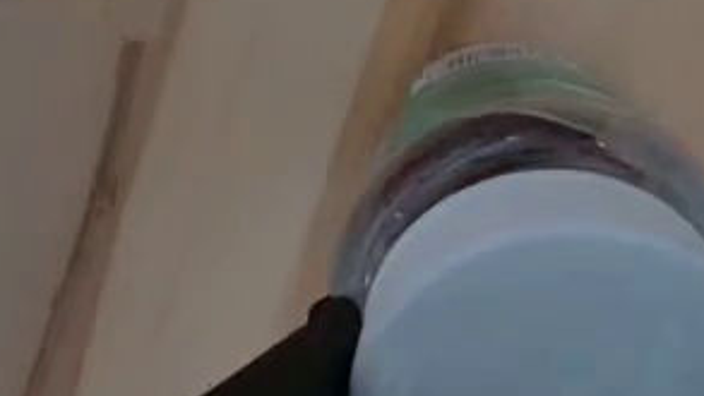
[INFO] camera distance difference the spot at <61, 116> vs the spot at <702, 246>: 4.5 in
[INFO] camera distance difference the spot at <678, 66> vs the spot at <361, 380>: 3.7 in
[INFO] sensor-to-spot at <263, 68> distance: 7.5 in
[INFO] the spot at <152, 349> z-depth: 8.4 in
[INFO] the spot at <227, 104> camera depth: 7.6 in
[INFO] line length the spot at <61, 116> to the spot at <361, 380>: 5.3 in
